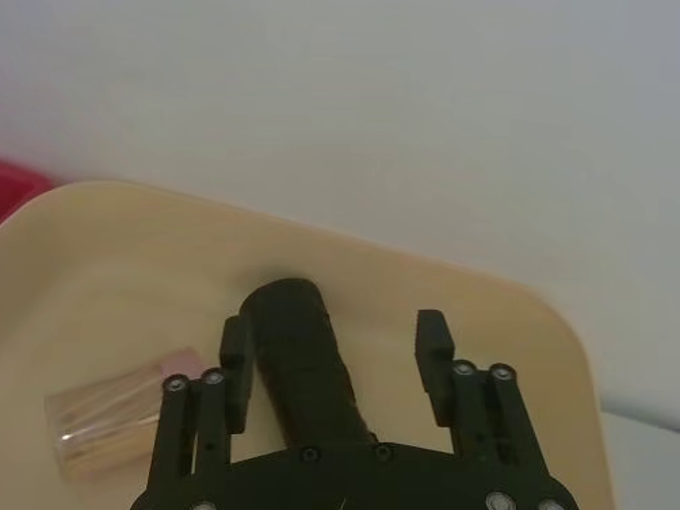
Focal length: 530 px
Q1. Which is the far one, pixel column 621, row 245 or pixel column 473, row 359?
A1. My answer is pixel column 473, row 359.

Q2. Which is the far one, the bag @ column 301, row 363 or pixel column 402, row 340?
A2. My answer is pixel column 402, row 340.

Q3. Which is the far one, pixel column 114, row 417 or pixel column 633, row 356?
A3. My answer is pixel column 633, row 356.

